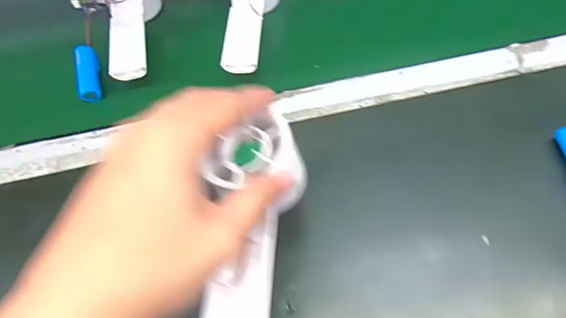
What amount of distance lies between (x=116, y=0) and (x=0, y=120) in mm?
685

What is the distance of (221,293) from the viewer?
0.743 ft

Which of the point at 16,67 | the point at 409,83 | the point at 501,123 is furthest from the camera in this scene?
the point at 16,67

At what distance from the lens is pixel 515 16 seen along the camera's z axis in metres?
0.82

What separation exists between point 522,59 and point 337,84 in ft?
0.61

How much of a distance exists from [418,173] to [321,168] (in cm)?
13.4

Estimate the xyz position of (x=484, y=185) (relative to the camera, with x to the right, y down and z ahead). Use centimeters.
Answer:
(26.5, 3.6, 48.5)

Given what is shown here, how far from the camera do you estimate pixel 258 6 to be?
0.41m

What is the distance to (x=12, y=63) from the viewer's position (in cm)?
95.9

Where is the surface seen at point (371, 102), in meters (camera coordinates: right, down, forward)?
(0.087, -0.054, 0.367)

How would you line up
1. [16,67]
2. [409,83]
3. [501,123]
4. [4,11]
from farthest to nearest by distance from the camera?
[4,11], [16,67], [501,123], [409,83]

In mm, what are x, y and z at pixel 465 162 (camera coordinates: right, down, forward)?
(245, 4, 496)

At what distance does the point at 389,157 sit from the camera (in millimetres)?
524

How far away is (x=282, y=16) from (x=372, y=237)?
658mm

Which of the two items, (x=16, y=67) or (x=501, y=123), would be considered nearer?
(x=501, y=123)

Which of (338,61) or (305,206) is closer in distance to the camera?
(305,206)

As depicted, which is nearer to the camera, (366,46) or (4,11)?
(366,46)

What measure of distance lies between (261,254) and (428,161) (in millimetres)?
361

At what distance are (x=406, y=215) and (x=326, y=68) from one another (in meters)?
0.60

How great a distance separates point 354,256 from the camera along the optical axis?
0.52 m

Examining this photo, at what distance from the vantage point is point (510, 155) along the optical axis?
467mm

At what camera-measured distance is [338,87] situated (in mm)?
380

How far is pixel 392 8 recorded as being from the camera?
0.97 metres
